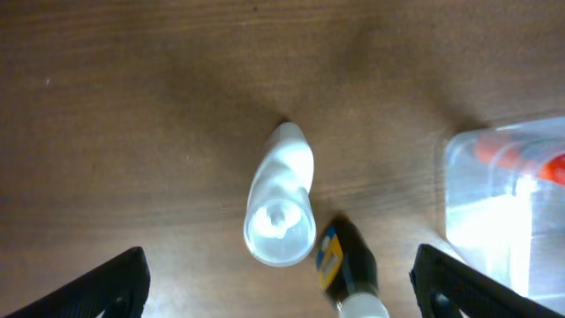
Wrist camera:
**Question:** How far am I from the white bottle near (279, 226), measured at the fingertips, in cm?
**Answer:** 2.1

